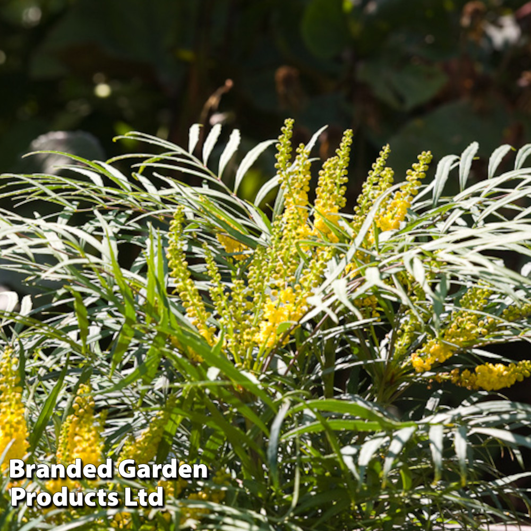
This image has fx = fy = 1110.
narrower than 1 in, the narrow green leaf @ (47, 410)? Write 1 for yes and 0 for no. 1
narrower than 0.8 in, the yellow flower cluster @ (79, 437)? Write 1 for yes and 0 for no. 0
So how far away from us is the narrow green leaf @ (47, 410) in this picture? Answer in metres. Around 1.012 m
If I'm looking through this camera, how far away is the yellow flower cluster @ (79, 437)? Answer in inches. Around 37.6 in
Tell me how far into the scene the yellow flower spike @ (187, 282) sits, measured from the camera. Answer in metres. Around 0.994 m
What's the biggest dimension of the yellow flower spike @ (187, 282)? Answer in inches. Around 5.4 in
